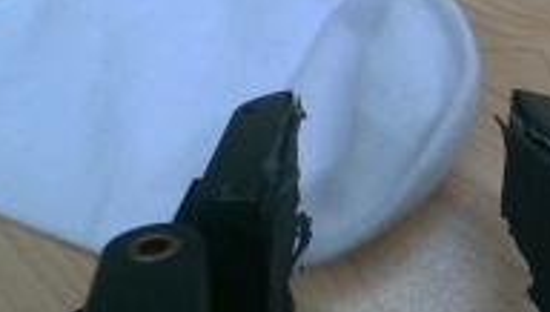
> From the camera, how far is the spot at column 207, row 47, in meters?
approximately 0.149m
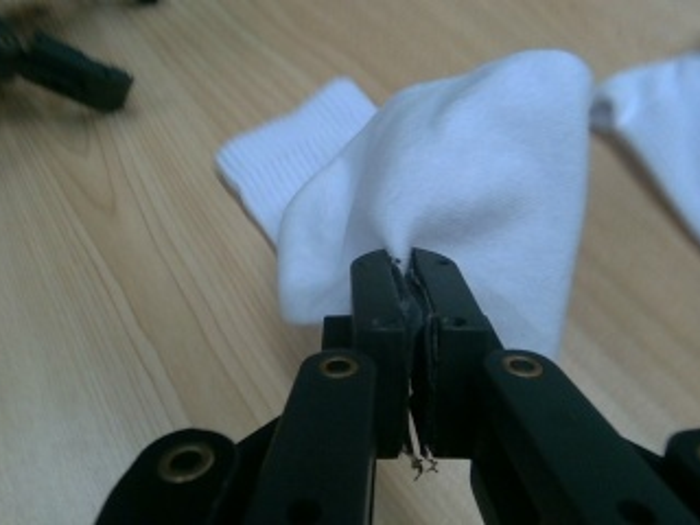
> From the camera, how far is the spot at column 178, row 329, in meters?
approximately 0.174m
